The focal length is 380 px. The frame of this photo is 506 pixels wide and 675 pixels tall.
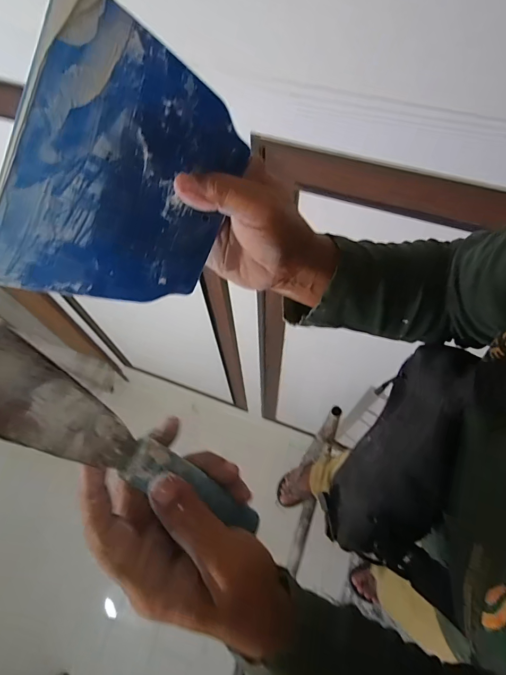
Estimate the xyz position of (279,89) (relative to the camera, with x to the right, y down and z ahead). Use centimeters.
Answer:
(4.2, -39.4, 58.3)

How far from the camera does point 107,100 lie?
0.674 ft

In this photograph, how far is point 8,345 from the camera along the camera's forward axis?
6.56 inches

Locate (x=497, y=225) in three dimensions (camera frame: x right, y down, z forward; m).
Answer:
(0.425, -0.195, 0.656)

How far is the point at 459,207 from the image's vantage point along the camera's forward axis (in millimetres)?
655

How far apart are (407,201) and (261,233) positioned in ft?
1.819

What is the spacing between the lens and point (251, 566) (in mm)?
214

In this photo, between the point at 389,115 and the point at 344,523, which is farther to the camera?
the point at 389,115

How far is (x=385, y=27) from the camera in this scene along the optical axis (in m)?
0.450

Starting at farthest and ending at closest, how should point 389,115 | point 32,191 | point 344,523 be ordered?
point 389,115
point 344,523
point 32,191

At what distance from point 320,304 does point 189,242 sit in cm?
12.4

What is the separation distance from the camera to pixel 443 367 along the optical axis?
353 millimetres

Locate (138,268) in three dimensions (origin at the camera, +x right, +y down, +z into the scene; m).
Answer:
(-0.078, -0.047, 0.251)

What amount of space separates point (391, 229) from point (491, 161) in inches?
7.72

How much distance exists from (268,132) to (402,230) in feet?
1.026

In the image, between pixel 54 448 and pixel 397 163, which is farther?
pixel 397 163

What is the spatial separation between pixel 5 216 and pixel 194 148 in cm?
11.9

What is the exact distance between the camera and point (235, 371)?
90.96 inches

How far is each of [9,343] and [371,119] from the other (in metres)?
0.605

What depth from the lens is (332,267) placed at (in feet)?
0.963

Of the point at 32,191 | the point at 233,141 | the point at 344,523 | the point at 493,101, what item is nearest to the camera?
the point at 32,191

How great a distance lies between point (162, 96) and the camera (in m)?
0.214

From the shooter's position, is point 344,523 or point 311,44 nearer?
point 344,523
